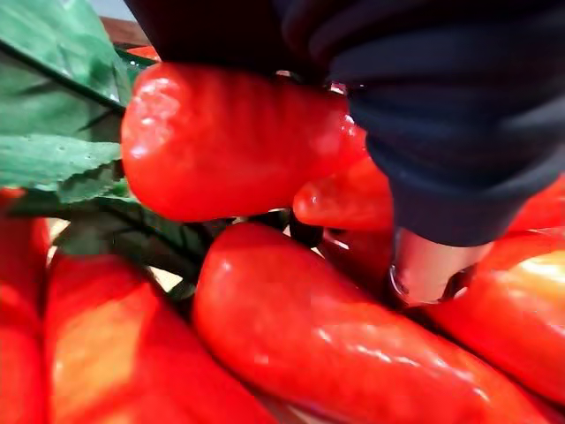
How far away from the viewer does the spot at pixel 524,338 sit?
0.077 m.
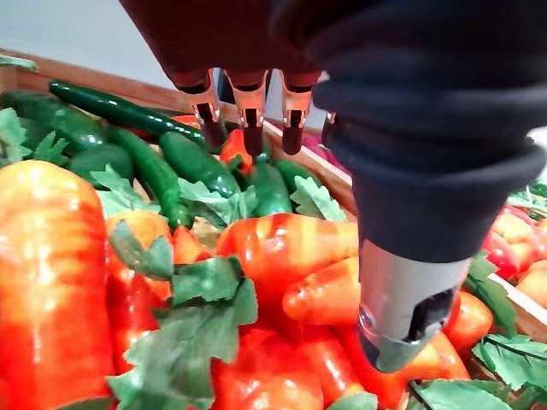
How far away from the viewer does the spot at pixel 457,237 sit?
0.061 m.
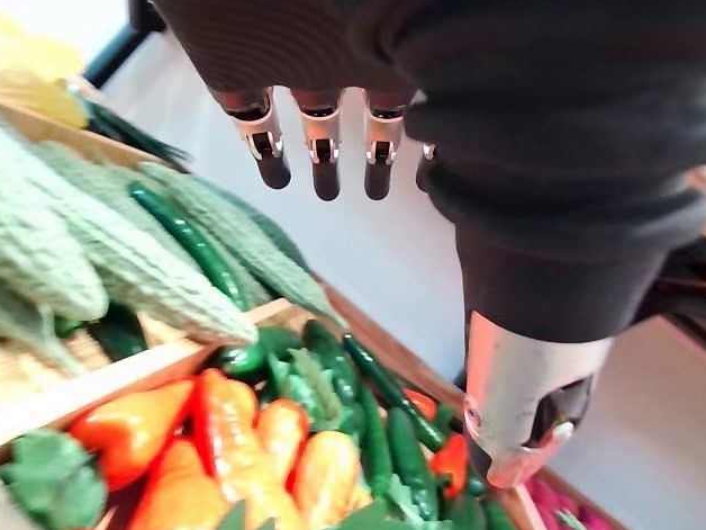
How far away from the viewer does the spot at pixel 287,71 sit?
0.085 m.
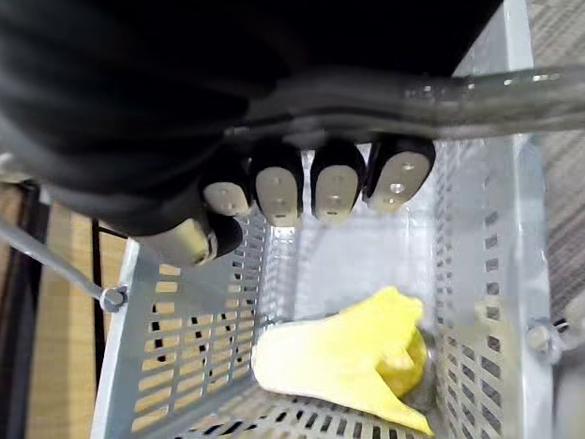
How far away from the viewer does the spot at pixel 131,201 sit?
0.063 m.
